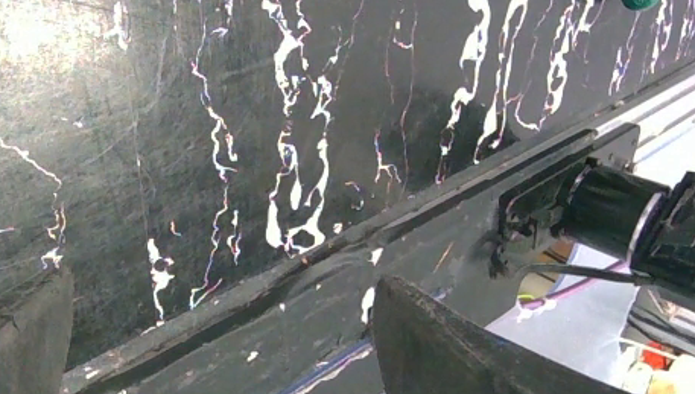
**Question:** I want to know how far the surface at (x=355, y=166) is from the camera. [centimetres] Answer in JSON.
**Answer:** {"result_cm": 34}

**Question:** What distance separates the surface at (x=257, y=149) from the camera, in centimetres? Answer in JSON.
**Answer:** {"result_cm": 29}

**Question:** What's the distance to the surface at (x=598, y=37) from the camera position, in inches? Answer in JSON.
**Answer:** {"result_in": 20}

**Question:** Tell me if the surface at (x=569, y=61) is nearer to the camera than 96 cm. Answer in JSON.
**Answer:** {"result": true}

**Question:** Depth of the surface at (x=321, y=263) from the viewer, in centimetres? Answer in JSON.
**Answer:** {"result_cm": 36}

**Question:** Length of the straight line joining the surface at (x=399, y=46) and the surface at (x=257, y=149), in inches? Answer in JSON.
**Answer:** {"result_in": 4}

